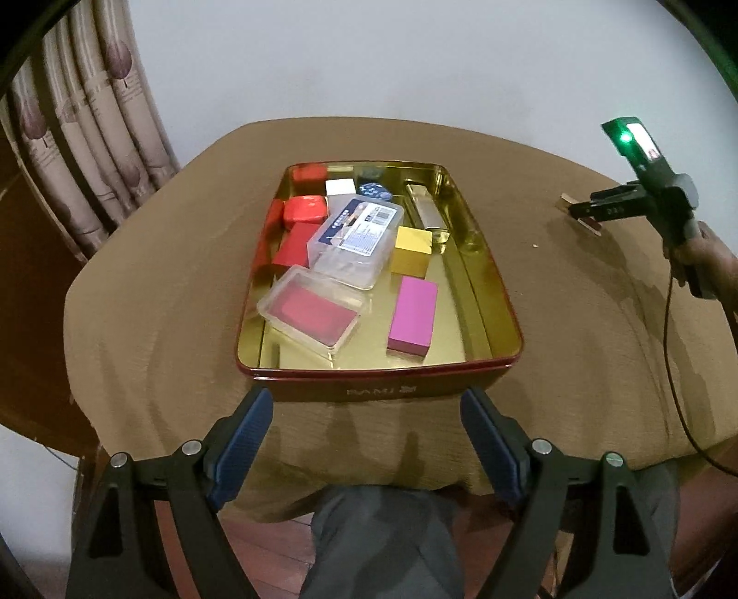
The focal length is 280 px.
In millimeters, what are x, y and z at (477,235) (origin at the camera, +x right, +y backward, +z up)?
(87, -217, 59)

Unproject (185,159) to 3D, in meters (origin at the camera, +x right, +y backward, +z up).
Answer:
(-0.562, -0.650, 0.452)

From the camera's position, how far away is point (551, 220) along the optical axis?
31.0cm

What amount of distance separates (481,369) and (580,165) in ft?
1.820

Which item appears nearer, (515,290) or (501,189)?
(515,290)

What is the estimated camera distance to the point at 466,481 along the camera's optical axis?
0.157m

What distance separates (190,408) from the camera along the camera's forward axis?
17.7 cm

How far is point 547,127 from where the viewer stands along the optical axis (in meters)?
0.432

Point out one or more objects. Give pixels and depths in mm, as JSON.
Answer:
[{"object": "yellow cube", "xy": [412, 251], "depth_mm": 224}, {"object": "white block", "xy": [340, 186], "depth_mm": 271}, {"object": "printed label", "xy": [355, 235], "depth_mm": 221}, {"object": "gold bar-shaped case", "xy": [426, 207], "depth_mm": 266}, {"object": "red card", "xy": [311, 312], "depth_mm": 193}, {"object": "pink rectangular block", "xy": [412, 316], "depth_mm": 200}]

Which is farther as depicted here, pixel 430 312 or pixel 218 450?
pixel 430 312

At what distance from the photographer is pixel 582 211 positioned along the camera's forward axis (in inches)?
11.15

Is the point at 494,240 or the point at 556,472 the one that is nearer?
the point at 556,472

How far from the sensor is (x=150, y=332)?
211 millimetres

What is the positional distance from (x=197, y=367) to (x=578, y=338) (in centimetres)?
34.0

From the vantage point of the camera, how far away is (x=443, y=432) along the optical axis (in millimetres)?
171

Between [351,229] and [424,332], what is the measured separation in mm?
101

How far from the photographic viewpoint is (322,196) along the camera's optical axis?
276 millimetres

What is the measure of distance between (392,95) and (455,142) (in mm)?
229
